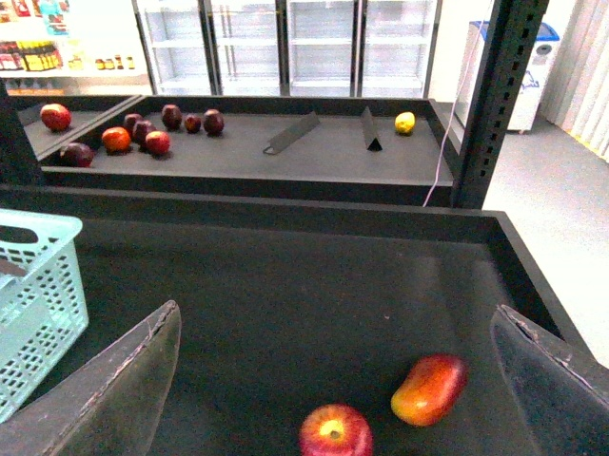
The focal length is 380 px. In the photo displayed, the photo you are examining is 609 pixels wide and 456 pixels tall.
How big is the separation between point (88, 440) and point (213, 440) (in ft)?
1.506

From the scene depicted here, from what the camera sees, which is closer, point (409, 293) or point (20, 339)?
point (20, 339)

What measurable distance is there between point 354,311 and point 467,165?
1.249 ft

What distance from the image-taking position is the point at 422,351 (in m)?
0.564

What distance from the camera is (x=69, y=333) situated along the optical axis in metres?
0.557

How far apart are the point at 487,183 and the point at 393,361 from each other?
1.389 feet

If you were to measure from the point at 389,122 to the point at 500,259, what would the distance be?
0.862 m

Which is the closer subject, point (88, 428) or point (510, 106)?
point (88, 428)

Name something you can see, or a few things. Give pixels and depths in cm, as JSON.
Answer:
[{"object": "apple", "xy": [334, 432], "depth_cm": 40.6}]

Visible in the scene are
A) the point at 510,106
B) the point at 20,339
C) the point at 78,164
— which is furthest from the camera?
the point at 78,164

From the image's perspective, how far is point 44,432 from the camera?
5.9cm

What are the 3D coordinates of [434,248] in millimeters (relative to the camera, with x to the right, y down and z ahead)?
(268, 33, 782)

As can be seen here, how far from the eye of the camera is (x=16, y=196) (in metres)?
0.883

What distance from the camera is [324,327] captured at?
0.610m

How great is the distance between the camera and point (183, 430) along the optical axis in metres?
0.471

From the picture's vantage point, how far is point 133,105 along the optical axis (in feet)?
4.829

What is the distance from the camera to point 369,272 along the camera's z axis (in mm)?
721

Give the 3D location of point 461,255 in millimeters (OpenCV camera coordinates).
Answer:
(318, 46, 763)
